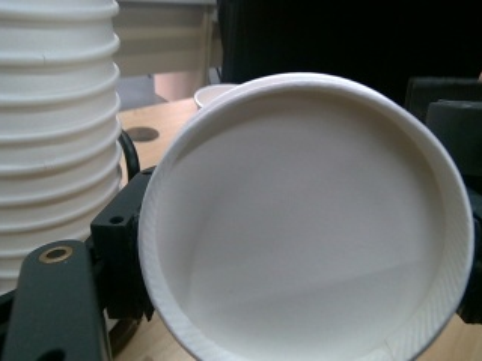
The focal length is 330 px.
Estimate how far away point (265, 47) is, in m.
1.455
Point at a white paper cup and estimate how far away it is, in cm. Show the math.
Location: (306, 232)
Edges: (140, 217), (470, 217)
Span in the image = 470 - 140 = 330 px
Actual span ≈ 7.2 cm
Depth = focal length · actual span / span in the image = 330 · 7.2 / 330 = 7.2 cm
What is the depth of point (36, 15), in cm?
10.5
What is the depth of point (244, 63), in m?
1.572
